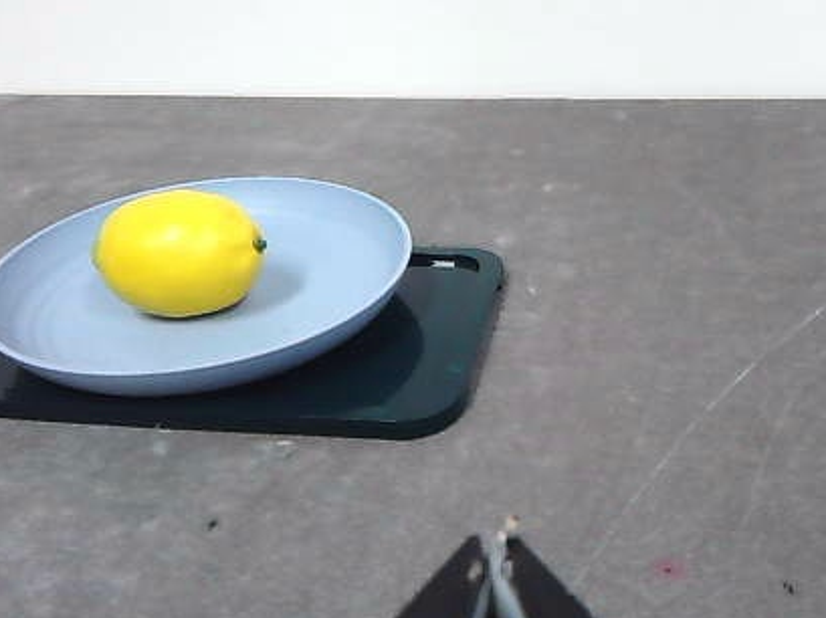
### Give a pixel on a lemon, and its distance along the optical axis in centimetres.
column 182, row 253, 39.8cm

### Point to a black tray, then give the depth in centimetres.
column 417, row 356, 40.3cm

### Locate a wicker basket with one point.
I'd need a view that shows the wicker basket, and this one doesn't.

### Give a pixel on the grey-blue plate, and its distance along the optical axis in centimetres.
column 348, row 263, 45.8cm

